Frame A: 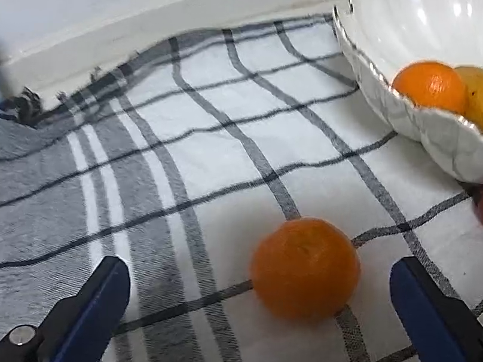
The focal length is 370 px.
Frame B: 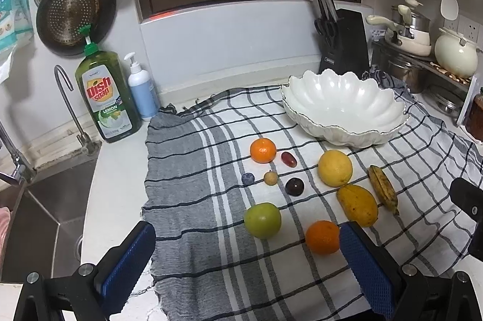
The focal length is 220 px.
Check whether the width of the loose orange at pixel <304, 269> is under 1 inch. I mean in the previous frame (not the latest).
no
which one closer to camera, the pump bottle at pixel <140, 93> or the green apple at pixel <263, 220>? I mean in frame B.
the green apple
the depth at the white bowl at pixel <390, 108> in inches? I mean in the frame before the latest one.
about 7.3 inches
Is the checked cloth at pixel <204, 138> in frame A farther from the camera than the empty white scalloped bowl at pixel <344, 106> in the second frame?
no
